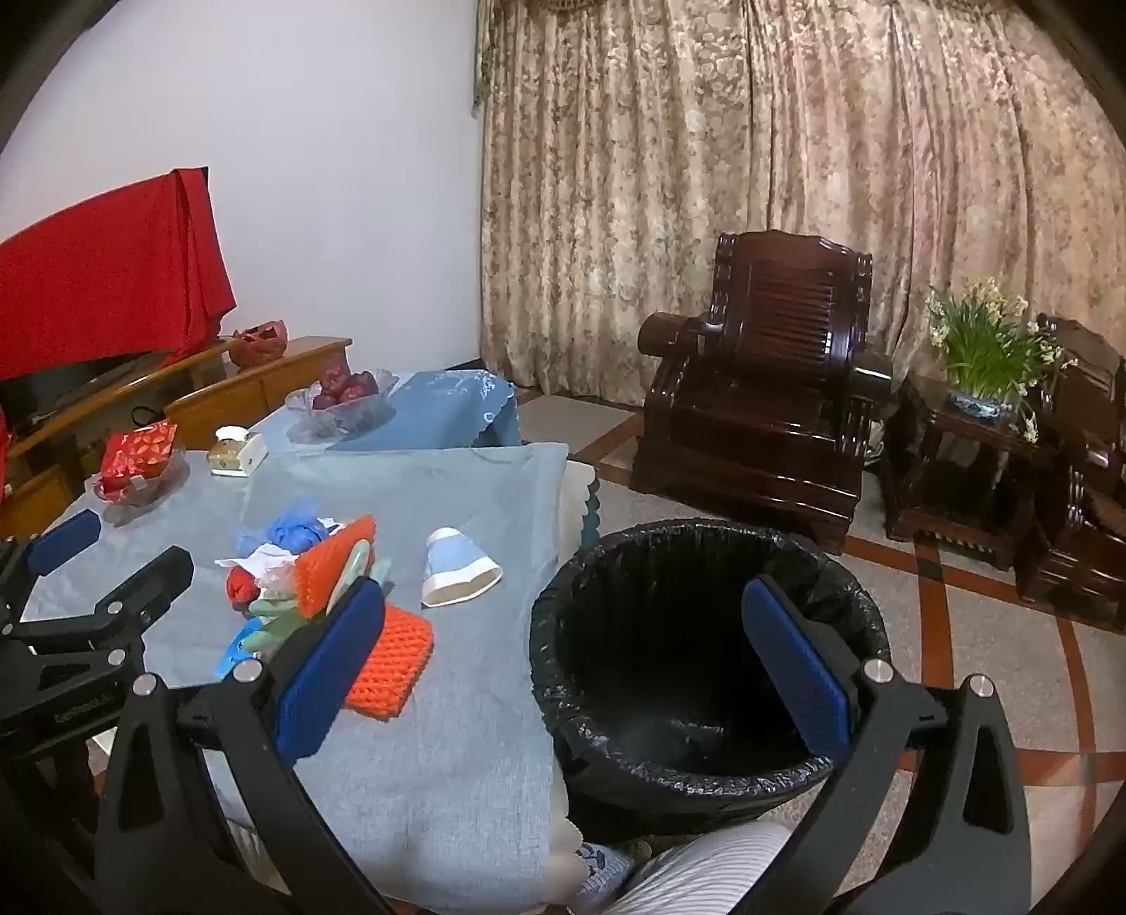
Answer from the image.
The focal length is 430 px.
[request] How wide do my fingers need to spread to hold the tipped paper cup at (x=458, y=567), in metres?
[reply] about 0.08m
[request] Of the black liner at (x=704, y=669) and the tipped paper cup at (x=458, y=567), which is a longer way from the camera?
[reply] the black liner
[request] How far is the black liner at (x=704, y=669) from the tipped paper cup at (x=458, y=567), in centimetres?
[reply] about 35cm
